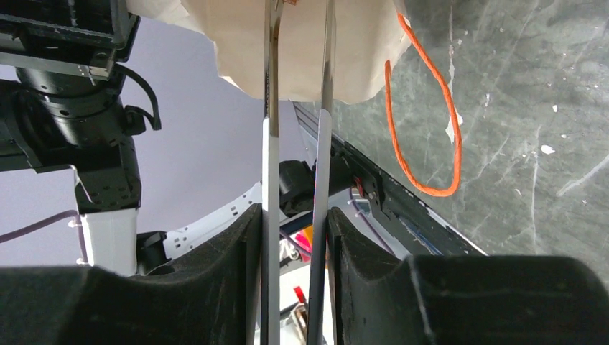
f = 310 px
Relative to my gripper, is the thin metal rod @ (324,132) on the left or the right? Right.
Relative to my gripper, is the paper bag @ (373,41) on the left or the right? Right.
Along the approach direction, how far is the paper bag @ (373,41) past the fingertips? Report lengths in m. Roughly 0.14 m.
